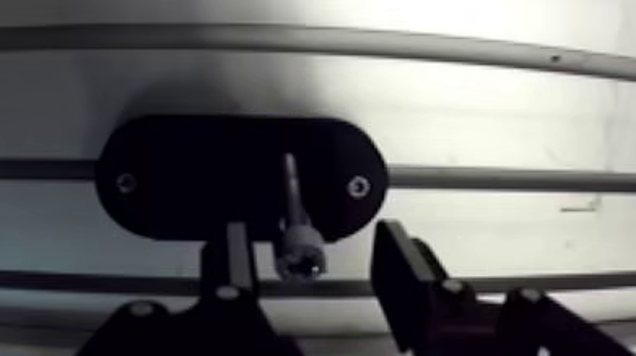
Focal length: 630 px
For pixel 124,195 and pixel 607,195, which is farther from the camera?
pixel 607,195
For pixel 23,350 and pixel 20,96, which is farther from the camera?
pixel 23,350
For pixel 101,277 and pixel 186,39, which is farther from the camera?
pixel 101,277
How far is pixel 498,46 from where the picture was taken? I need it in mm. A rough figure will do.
227
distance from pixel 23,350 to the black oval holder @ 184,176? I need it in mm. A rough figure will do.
109
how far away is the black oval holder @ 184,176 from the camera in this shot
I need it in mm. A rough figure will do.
209
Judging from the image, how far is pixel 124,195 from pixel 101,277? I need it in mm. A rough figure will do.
50
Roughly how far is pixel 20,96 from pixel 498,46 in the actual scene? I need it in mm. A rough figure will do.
177
